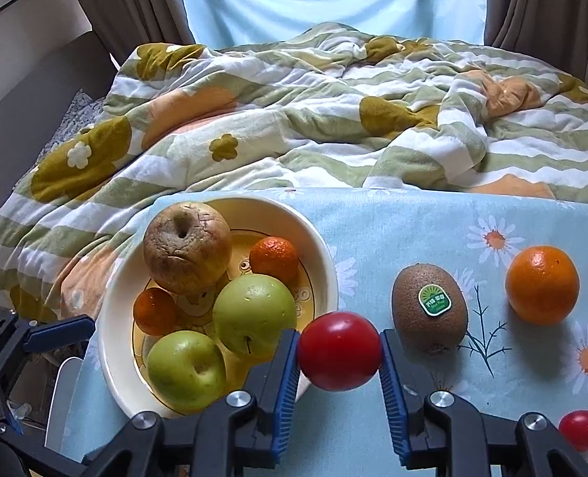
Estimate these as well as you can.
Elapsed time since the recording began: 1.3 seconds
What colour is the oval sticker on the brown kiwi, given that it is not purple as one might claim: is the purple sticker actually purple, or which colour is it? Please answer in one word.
Green
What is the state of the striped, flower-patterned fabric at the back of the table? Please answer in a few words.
Crumpled and bunched up
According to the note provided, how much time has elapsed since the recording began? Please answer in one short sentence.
The elapsed time is 1.3 seconds.
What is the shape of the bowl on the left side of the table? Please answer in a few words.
Round
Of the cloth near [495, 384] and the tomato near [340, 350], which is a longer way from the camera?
cloth
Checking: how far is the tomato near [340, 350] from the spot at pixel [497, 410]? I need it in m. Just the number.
0.151
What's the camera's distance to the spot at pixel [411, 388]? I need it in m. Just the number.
0.074
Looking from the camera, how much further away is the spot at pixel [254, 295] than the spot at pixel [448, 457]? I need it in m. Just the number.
0.137
